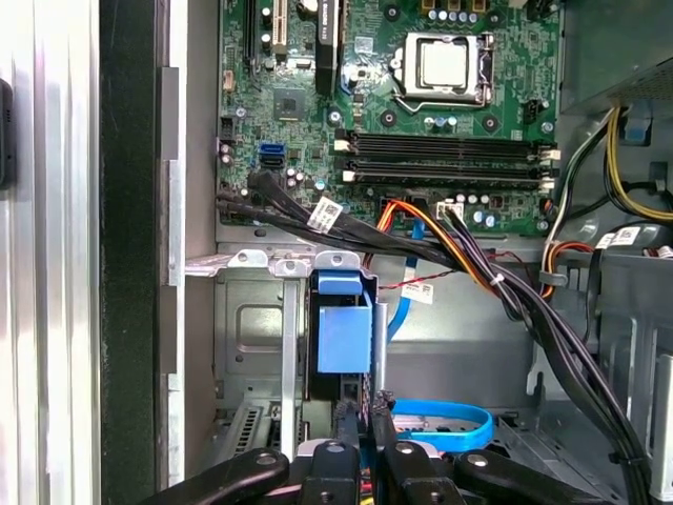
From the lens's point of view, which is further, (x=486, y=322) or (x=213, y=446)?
(x=486, y=322)

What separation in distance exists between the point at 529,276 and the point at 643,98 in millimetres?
140

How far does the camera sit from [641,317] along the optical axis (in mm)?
222

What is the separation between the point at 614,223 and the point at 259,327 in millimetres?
284

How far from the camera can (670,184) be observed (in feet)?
1.05

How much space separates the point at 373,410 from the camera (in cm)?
15.7

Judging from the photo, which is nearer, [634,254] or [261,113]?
[634,254]

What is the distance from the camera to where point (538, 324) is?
0.24 m

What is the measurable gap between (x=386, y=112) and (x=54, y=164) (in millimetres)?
247

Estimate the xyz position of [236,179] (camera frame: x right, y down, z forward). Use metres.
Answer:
(-0.069, -0.055, 0.291)

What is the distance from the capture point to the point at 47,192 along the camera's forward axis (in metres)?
0.30

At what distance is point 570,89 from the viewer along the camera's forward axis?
304mm

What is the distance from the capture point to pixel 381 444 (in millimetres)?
122

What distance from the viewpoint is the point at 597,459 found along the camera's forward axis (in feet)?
0.84

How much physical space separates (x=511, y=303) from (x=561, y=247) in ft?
0.24

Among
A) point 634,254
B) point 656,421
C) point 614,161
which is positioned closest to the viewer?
point 656,421

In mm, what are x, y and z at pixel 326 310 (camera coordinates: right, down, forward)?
(-3, 20, 161)

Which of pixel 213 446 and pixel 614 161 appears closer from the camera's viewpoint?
pixel 213 446

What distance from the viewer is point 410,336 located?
32.7 centimetres

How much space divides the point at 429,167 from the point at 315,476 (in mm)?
233

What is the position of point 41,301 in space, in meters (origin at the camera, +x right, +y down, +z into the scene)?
(-0.221, 0.032, 0.310)

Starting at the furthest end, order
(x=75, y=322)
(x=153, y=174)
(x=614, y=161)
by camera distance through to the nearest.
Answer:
1. (x=75, y=322)
2. (x=614, y=161)
3. (x=153, y=174)

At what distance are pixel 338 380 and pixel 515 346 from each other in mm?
219
